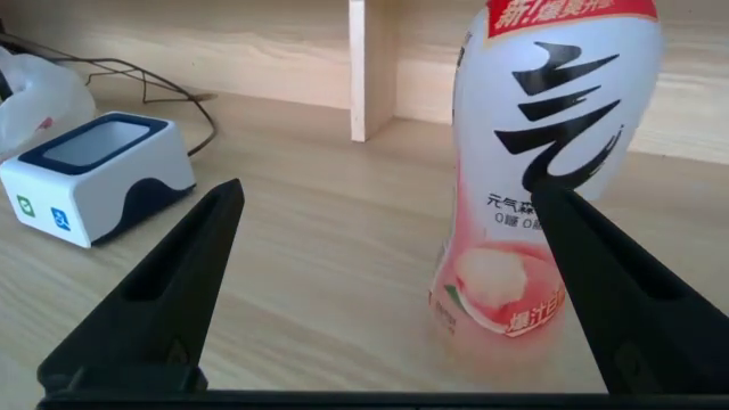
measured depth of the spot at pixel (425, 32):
45.4cm
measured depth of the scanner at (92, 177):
28.2cm
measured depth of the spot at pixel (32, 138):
42.8cm
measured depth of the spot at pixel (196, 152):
45.8cm
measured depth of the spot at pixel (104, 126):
34.7cm
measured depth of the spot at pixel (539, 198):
11.5cm
